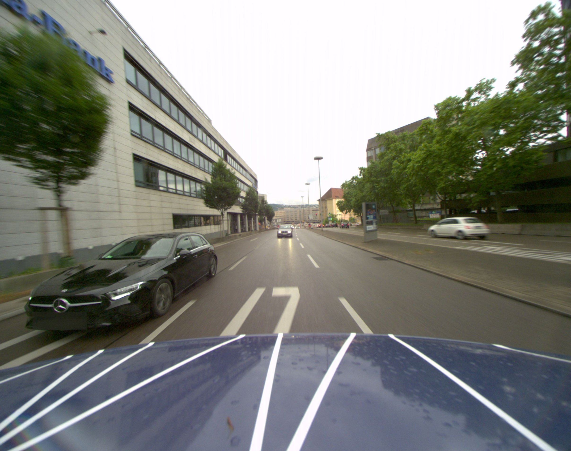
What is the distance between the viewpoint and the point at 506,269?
606cm

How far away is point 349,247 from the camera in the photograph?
540 inches

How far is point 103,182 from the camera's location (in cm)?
1259

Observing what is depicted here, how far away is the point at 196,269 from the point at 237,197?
17.8m

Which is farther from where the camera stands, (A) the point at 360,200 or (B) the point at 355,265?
(A) the point at 360,200

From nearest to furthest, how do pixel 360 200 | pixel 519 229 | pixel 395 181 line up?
pixel 519 229 < pixel 395 181 < pixel 360 200

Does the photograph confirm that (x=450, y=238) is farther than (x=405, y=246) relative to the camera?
Yes

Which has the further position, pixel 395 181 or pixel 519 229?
pixel 395 181

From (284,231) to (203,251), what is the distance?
19.1 metres

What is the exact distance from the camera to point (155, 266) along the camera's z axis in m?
4.19

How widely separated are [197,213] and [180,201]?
3.75m

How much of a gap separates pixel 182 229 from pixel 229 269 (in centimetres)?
1570

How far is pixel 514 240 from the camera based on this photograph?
13.7 metres

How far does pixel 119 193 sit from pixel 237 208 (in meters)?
28.5

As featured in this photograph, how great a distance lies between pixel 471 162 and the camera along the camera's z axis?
1052 inches

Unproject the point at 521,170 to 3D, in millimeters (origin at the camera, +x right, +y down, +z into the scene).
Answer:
(24362, -5618, 22827)

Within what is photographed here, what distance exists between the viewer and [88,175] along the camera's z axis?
6768 mm

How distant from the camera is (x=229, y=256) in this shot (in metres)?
11.4

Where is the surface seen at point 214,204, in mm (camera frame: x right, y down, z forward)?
(-6921, -2059, 20634)

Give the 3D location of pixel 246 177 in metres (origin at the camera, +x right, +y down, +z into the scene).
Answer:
(-9.67, -11.72, 52.55)

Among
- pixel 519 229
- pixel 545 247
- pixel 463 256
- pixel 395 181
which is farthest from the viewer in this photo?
pixel 395 181

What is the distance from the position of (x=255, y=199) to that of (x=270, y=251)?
24271 mm

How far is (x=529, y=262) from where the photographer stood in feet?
23.3
